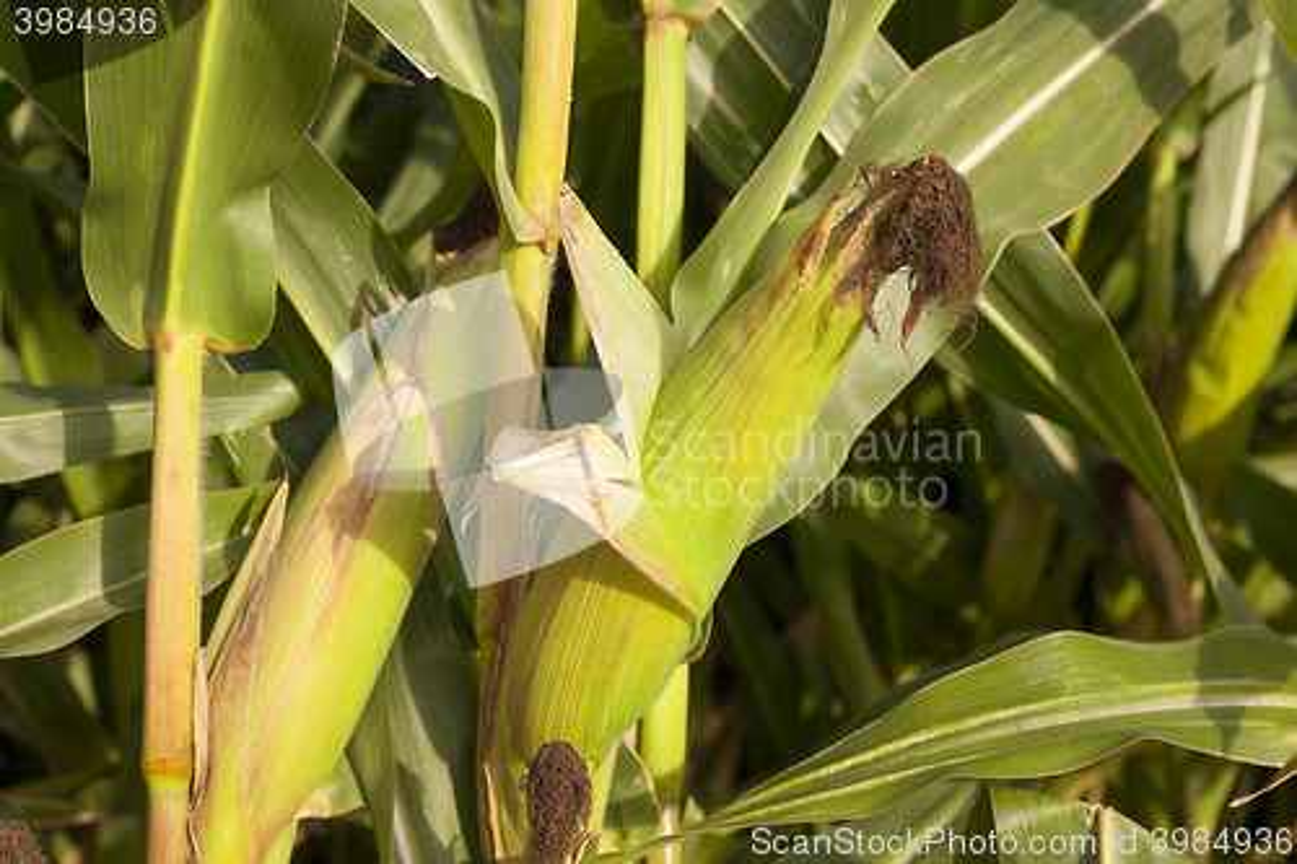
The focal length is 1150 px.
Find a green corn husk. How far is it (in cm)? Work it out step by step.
Position in the image: (709, 398)
Endpoints: (507, 808), (885, 185)
Size in the image = √((885 - 507)² + (808 - 185)²) = 729 px
True size ≈ 23.5 cm
Distance = focal length · true size / size in the image = 1150 · 23.5 / 729 = 37.1 cm
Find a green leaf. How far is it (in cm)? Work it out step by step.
Position in the image: (1095, 385)
Endpoints: (1007, 250), (1251, 618)
Size in the image = √((1251 - 1007)² + (618 - 250)²) = 442 px
True size ≈ 19.2 cm
Distance = focal length · true size / size in the image = 1150 · 19.2 / 442 = 50.0 cm
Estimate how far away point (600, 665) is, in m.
0.373
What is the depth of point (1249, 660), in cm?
46.5
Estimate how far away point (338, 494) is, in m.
0.399
